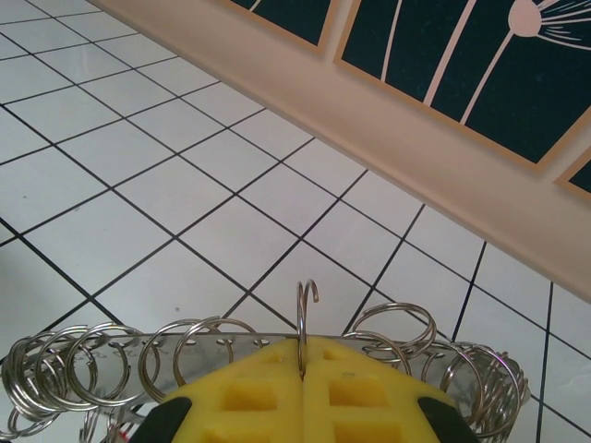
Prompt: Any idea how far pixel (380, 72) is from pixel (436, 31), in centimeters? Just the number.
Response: 8.8

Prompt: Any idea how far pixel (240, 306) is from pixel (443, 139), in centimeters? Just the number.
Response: 37.6

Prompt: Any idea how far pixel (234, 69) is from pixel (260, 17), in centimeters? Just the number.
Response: 10.8

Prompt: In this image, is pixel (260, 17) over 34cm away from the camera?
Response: yes

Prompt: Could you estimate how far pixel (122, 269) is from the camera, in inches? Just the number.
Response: 13.6

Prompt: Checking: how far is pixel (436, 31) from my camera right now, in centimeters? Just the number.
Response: 45.9

